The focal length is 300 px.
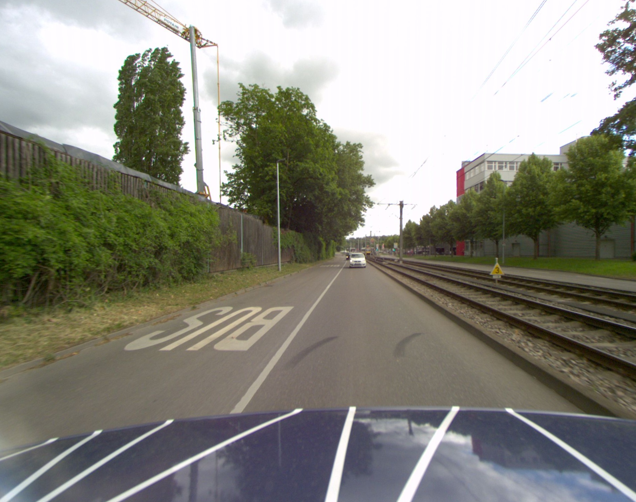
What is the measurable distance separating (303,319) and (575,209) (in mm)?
30292

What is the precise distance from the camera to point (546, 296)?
31.5 ft

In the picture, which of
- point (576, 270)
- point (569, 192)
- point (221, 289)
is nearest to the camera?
point (221, 289)

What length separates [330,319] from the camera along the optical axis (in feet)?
25.2

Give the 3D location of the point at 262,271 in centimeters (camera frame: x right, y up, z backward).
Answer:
(-342, -133, -2043)

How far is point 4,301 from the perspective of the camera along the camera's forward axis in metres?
5.82

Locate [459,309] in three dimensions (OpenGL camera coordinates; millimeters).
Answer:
(3945, -1624, -7998)

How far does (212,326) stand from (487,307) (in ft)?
24.3

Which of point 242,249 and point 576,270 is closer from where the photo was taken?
point 242,249

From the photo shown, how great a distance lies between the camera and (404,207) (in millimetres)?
34682

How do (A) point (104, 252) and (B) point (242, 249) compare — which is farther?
(B) point (242, 249)

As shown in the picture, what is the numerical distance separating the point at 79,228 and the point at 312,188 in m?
20.7

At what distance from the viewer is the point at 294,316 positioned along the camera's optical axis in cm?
832

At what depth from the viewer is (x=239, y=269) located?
17.4m

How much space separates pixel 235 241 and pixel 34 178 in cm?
949

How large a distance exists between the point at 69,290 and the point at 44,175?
2.26 metres

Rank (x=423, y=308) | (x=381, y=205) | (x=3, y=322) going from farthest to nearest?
(x=381, y=205)
(x=423, y=308)
(x=3, y=322)

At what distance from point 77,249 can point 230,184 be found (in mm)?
35428

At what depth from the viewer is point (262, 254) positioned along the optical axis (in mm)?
21105

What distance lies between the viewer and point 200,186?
39880 mm

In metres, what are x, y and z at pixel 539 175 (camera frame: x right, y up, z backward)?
(26.37, 8.94, -33.41)

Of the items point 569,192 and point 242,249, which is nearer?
point 242,249

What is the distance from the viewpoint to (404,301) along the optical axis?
9804 millimetres
